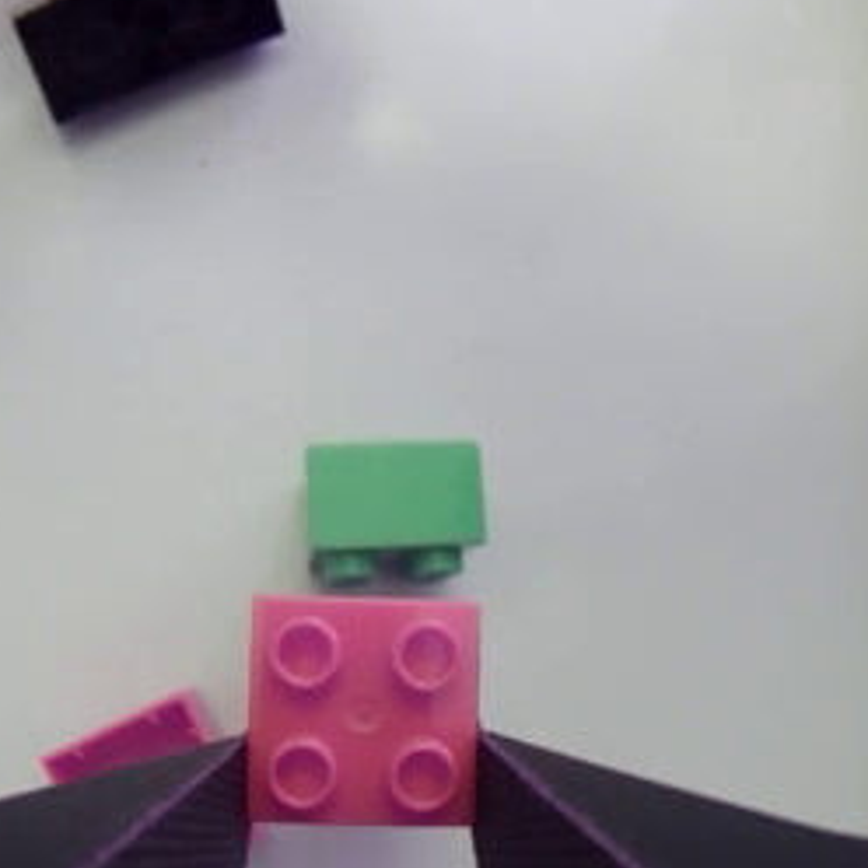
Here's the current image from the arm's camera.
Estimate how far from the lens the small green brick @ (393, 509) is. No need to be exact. The small green brick @ (393, 509) sits about 0.14 meters away.
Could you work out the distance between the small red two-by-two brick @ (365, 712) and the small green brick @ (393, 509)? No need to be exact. About 0.04 meters.
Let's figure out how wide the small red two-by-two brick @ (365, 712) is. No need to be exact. Just about 0.03 meters.
